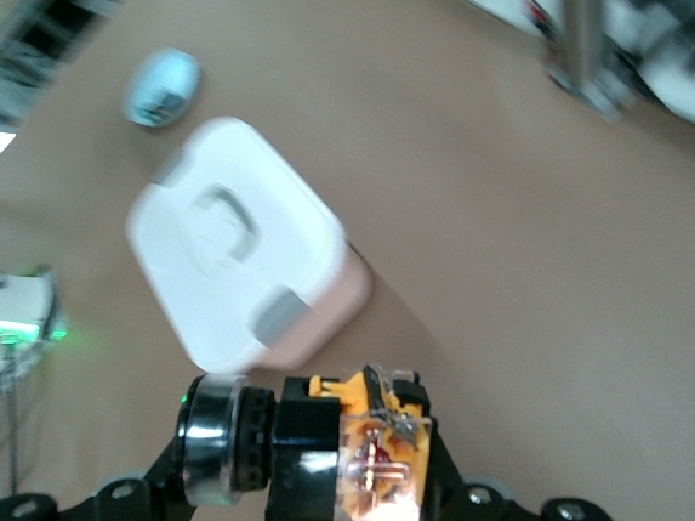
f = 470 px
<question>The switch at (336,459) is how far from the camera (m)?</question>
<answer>Its depth is about 0.117 m.</answer>
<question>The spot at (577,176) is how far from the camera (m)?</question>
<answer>Its depth is about 0.553 m.</answer>
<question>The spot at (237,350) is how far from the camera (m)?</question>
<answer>Its depth is about 0.466 m.</answer>
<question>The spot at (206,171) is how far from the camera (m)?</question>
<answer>Its depth is about 0.561 m.</answer>
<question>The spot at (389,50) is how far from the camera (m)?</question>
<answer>Its depth is about 0.738 m.</answer>
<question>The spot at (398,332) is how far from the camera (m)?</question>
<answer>Its depth is about 0.600 m.</answer>
